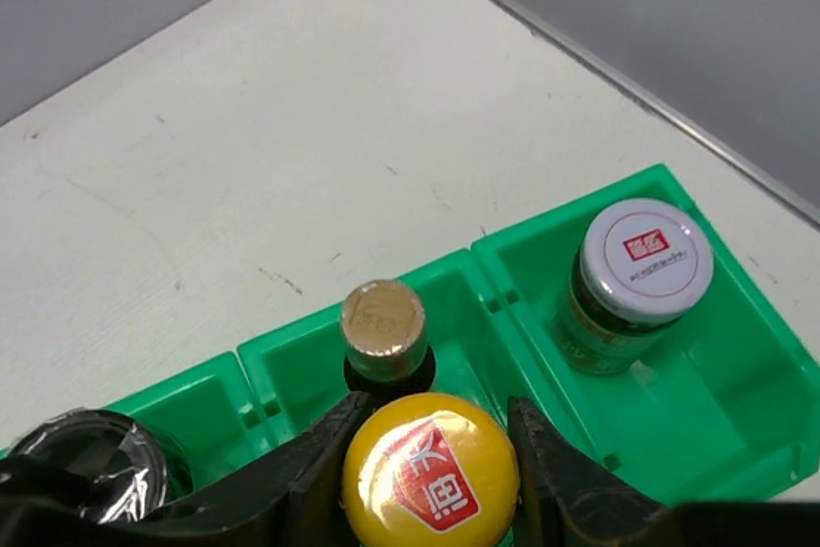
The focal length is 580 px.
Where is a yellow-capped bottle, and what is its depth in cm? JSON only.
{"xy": [429, 482], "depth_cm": 10.6}
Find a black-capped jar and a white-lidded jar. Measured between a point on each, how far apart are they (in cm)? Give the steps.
Black-capped jar: at (89, 451), depth ≈ 20.5 cm
White-lidded jar: at (645, 257), depth ≈ 26.7 cm
Gap in the image plane ≈ 23.2 cm
Depth gap = 26.7 - 20.5 = 6.2 cm
Distance = sqrt(gap in the image plane^2 + depth gap^2) = sqrt(23.2^2 + 6.2^2) = 24.0 cm
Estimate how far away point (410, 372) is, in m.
0.206
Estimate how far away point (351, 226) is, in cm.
37.6
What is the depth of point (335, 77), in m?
0.420
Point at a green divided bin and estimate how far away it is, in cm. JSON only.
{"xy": [738, 382], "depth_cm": 32.2}
